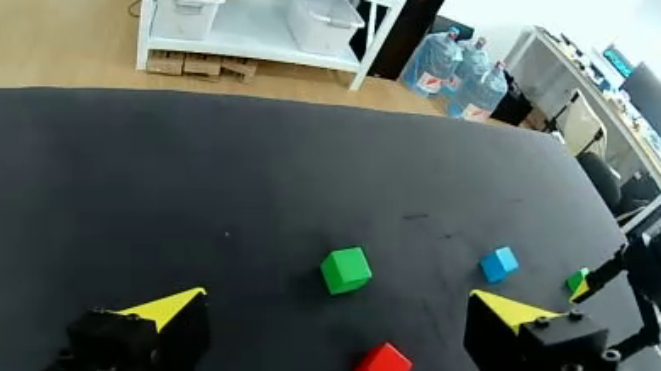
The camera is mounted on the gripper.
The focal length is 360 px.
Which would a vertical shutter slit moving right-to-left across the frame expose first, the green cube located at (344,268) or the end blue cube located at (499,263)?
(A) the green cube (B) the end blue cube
(B) the end blue cube
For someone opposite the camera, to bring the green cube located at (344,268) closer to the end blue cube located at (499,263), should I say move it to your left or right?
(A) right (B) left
(B) left
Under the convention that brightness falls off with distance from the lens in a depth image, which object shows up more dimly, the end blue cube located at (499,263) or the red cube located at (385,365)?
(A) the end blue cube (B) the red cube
(A) the end blue cube
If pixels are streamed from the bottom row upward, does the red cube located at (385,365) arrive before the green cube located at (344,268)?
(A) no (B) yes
(B) yes
